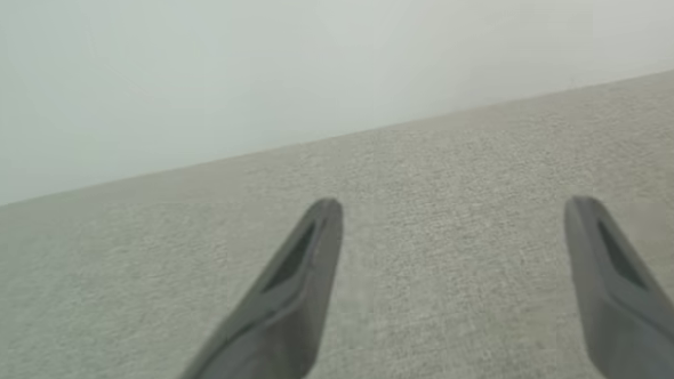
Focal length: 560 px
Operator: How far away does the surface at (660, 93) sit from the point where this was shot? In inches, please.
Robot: It's 12.3 inches away.
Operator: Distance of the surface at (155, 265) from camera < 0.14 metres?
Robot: no
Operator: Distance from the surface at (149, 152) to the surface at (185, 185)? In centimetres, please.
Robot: Looks like 23.7 centimetres.
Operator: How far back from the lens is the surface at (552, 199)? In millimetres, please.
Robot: It's 231 millimetres away.
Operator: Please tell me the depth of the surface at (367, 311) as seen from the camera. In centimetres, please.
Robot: Roughly 20.1 centimetres from the viewpoint.
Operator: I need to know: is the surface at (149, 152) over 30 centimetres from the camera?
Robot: yes
